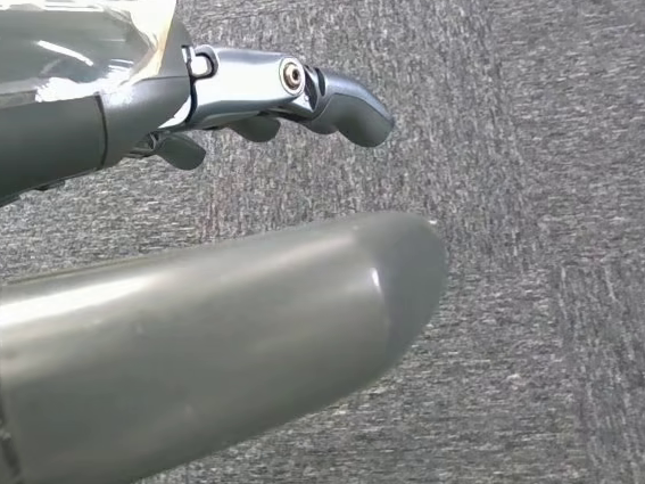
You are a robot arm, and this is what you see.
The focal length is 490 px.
Along the viewing direction, how far away is the spot at pixel (x=479, y=440)?
about 40.4 cm
i need the depth for the spot at pixel (x=547, y=43)
about 51.9 cm
Given the spot at pixel (x=304, y=5) and the spot at pixel (x=497, y=377), return the one closer to the camera.
the spot at pixel (x=497, y=377)
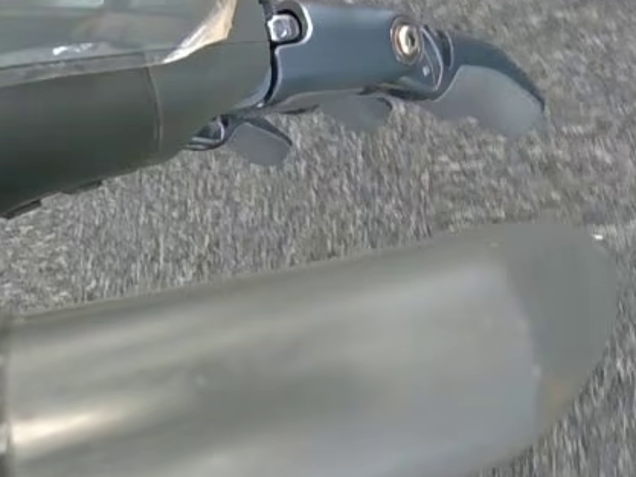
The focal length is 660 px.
Along the viewing direction, how far away is the spot at pixel (x=632, y=363)?
about 35.3 cm
i need the depth for the spot at pixel (x=333, y=179)
about 45.8 cm
Given the spot at pixel (x=557, y=456) and the spot at pixel (x=565, y=3), return the one closer to the camera.
the spot at pixel (x=557, y=456)
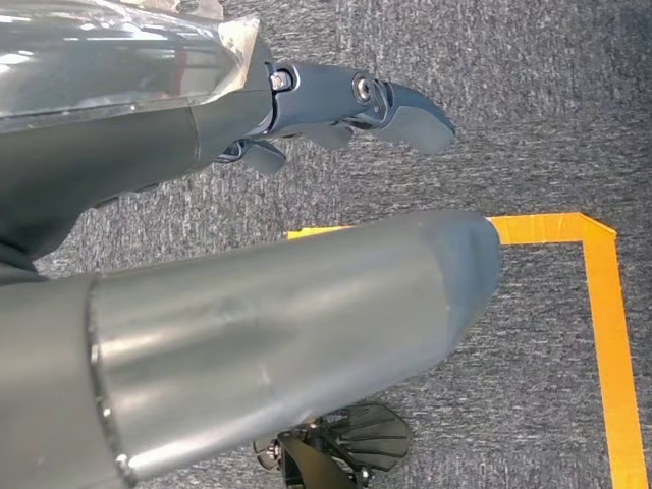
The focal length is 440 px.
Along the viewing direction, how far away is the spot at pixel (x=575, y=143)?
about 40.9 cm
i need the depth for the spot at pixel (x=499, y=105)
about 42.1 cm
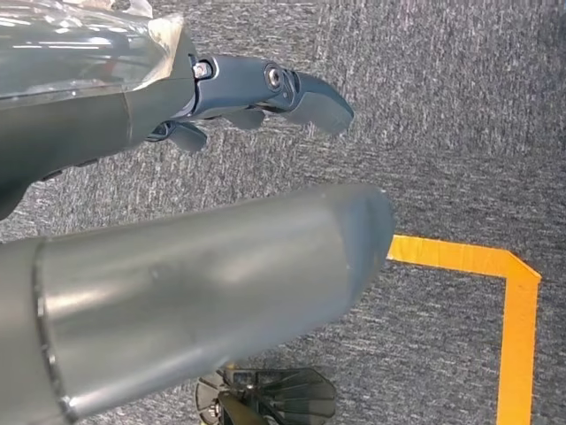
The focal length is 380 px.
Along the viewing direction, how far away is the spot at pixel (x=309, y=345)?
about 40.2 cm
i need the depth for the spot at pixel (x=544, y=42)
about 42.8 cm
